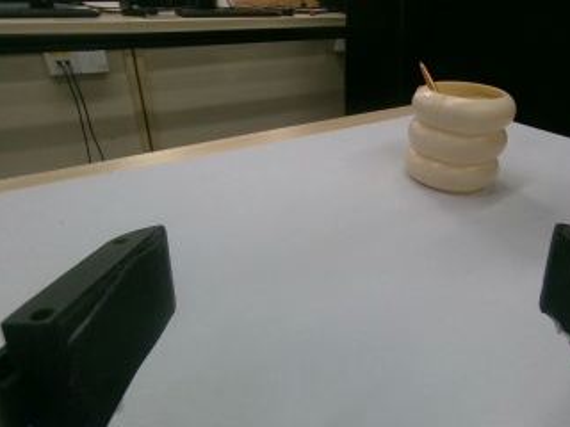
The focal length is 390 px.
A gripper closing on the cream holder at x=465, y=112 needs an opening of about 0.098 m.
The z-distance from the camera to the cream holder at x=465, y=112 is 0.365 m.
